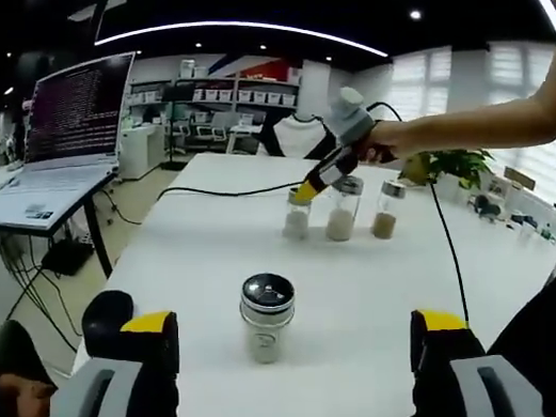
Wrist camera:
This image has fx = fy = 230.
If this photo were flipped left to right, would the shiny metal lid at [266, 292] appear to the left or right of the seasoning bottle at [390, 204]?
right
Pulled directly away from the camera, would the shiny metal lid lead the way ahead of the seasoning bottle at [390, 204]?
no
Were the two exactly the same model, which would appear bigger in this gripper's view, the shiny metal lid or the seasoning bottle at [390, 204]?
the shiny metal lid
With y growing downward, would a filter keeping objects whose y is greater than the y of the seasoning bottle at [390, 204] keep the shiny metal lid?
yes
Would a robot that believes the shiny metal lid is further left than the seasoning bottle at [390, 204] in this view be mistaken?
no
Treating the image as a 2D array with row 0 at the bottom, is the seasoning bottle at [390, 204] in a higher-numbered row than the shiny metal lid?
yes
